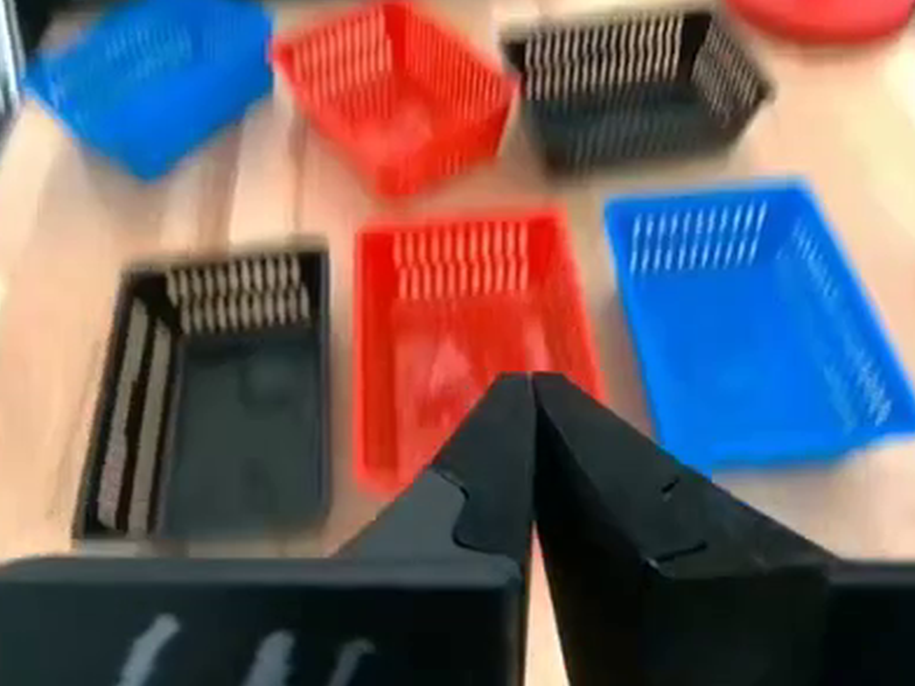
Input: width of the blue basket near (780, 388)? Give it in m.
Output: Roughly 0.116 m
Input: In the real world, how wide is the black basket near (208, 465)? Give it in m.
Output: Roughly 0.110 m
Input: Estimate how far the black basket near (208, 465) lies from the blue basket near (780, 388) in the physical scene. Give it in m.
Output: Roughly 0.295 m
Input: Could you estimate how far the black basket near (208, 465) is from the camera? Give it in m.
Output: Roughly 0.380 m
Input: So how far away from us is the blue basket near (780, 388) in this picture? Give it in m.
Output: Roughly 0.391 m
